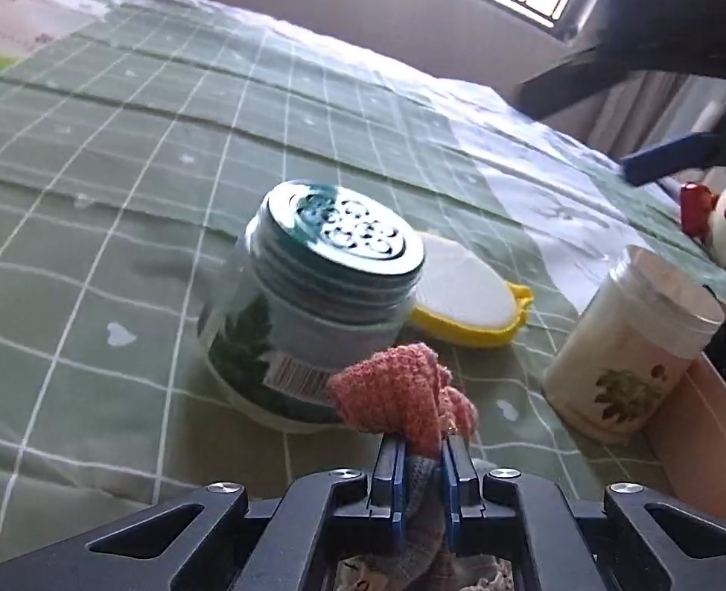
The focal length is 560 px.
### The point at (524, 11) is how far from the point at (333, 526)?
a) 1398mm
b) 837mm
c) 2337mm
c

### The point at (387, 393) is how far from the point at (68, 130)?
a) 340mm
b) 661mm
a

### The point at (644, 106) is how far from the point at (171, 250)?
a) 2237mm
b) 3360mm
a

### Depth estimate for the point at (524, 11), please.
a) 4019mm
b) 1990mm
b

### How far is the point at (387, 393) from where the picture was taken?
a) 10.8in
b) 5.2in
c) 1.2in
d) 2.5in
b

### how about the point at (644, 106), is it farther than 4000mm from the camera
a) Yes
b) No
b

